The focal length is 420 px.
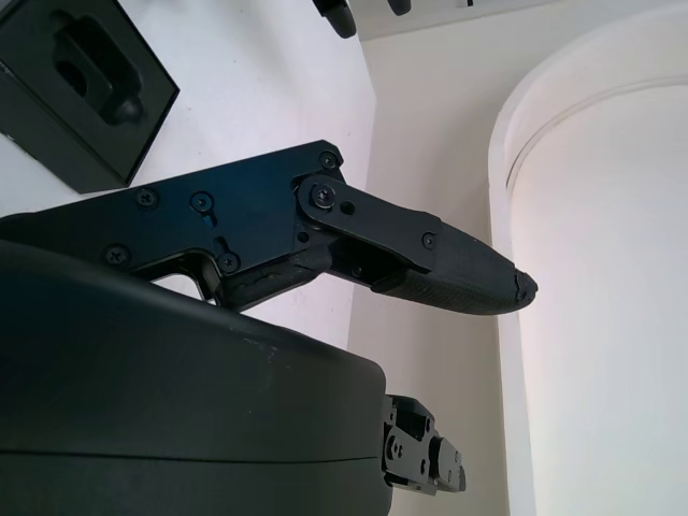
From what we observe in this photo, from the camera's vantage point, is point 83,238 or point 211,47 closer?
point 83,238

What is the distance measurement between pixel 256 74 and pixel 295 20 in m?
0.149

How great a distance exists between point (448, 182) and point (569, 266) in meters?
0.265

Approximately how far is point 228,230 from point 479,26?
100.1cm

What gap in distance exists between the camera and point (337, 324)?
635 mm

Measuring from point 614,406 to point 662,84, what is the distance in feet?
1.630

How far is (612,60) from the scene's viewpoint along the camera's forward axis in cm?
62.4

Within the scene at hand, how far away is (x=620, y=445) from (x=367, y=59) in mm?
865

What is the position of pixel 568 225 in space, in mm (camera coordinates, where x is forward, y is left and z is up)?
(658, -336, 54)

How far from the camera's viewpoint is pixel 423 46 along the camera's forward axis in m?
0.925

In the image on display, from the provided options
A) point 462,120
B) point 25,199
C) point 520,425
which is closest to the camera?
point 25,199

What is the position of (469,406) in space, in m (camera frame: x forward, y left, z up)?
(0.596, -0.164, -0.209)

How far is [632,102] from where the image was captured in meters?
0.700

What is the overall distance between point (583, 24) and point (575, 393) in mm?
725

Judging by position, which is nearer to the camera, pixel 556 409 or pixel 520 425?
pixel 520 425

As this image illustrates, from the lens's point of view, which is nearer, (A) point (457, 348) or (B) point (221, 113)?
(B) point (221, 113)

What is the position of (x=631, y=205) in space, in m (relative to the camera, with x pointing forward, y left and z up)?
(0.640, -0.426, 0.082)

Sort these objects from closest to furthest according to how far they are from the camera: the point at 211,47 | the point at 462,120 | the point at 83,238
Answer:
the point at 83,238
the point at 211,47
the point at 462,120

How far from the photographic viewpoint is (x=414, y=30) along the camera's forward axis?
0.950 metres

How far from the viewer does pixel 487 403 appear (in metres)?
0.591

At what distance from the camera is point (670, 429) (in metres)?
0.520

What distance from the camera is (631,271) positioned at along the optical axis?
0.606 m

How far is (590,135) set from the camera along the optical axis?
0.702 meters
